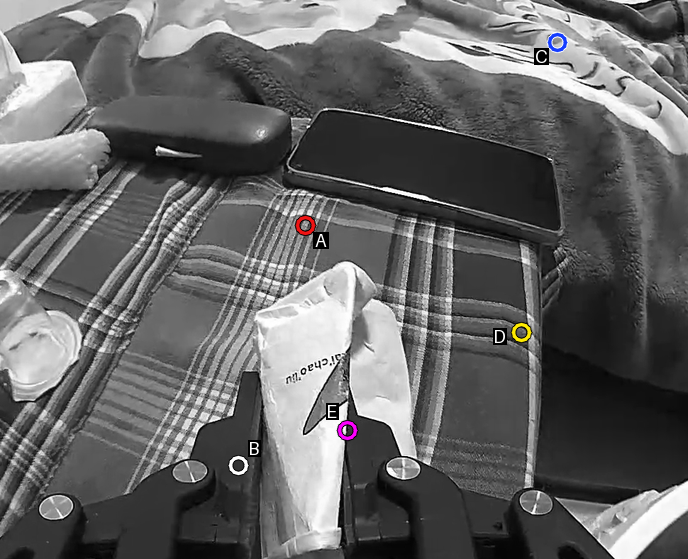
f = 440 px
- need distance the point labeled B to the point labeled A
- Somewhere around 146 millimeters.
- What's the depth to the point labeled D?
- The depth is 177 millimeters.
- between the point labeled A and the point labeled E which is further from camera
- The point labeled A is more distant.
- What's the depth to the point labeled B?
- Looks like 82 millimeters.
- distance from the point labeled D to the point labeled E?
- My estimate is 112 millimeters.
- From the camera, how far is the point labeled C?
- It's about 583 millimeters away.
